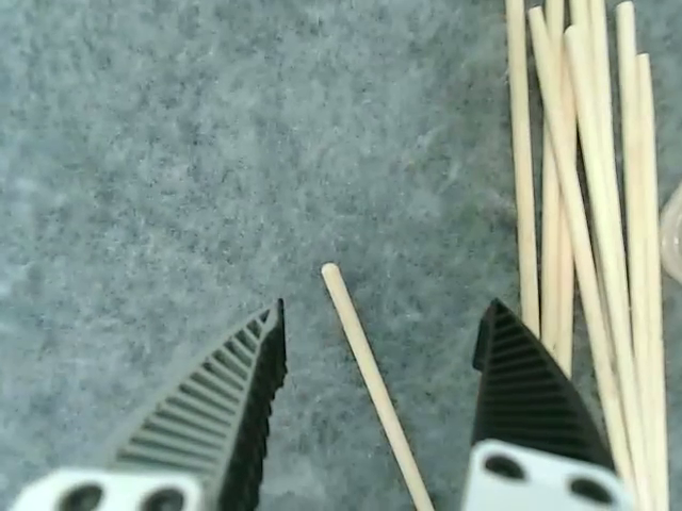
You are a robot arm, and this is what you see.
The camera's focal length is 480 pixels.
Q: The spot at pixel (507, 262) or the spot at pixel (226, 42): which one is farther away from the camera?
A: The spot at pixel (507, 262)
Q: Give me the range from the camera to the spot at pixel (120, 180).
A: 15.0 centimeters
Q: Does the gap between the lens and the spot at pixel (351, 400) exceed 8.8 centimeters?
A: Yep
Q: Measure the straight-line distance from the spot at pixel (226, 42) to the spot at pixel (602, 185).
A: 12.9 centimeters
